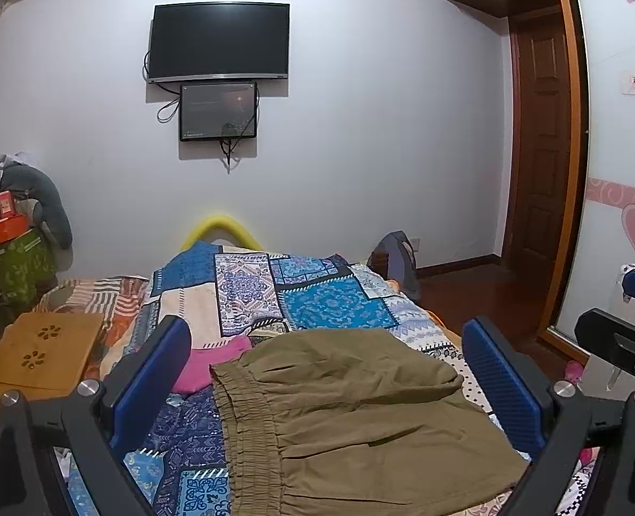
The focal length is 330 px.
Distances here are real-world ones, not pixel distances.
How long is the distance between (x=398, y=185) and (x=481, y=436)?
1799mm

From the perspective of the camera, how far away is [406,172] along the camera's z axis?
198.7 cm

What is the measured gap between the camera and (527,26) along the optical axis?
5.231ft

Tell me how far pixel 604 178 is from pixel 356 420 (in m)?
1.413

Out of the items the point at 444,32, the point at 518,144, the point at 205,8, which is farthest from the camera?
the point at 518,144

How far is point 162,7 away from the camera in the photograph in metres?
1.163

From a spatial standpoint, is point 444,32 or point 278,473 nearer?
point 278,473

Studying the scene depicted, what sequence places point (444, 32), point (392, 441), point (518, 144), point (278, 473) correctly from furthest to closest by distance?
1. point (518, 144)
2. point (444, 32)
3. point (392, 441)
4. point (278, 473)

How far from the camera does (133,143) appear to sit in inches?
56.70

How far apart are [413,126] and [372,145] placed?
0.324 meters

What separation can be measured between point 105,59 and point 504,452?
209.6 centimetres

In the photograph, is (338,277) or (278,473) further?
(338,277)

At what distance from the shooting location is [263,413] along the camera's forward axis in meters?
0.419

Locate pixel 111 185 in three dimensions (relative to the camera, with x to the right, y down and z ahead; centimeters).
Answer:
(-110.3, -35.7, 146.7)

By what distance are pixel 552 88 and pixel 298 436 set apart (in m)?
2.467

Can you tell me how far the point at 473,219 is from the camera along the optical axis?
2313 mm

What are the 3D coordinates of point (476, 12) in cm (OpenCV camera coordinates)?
(120.1, -182.0, 173.4)

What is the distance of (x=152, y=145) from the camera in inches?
58.21

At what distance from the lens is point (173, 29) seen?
1231 millimetres

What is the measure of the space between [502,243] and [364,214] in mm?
1294

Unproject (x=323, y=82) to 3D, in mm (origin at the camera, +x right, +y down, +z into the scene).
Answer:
(31, -968, 1636)

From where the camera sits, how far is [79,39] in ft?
3.665

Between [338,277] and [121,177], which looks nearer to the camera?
[338,277]
